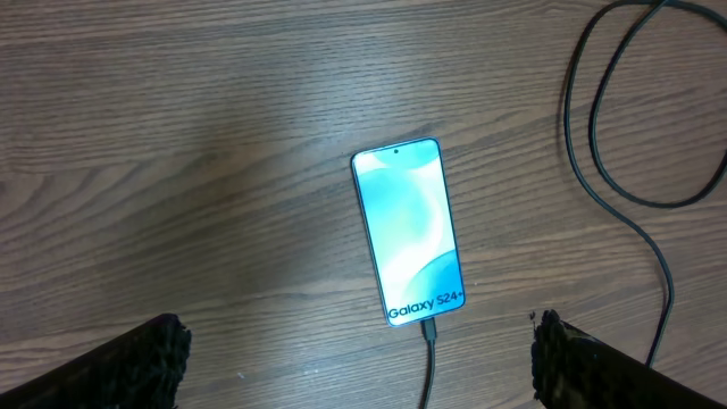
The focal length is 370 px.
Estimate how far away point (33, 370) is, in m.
0.288
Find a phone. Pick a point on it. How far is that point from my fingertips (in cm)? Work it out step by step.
Where the fingertips would meet: at (360, 336), depth: about 9.5 cm
Phone: at (398, 169), depth: about 30.6 cm
Ahead = object depth - fingertip depth = 30.6 - 9.5 = 21.1 cm
Right of the fingertips: about 2.9 cm
Down from the fingertips: about -6.3 cm
Total distance = sqrt(ahead^2 + right^2 + down^2) = sqrt(21.1^2 + 2.9^2 + (-6.3)^2) = 22.2 cm
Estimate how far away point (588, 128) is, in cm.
34.1
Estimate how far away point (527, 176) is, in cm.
33.8
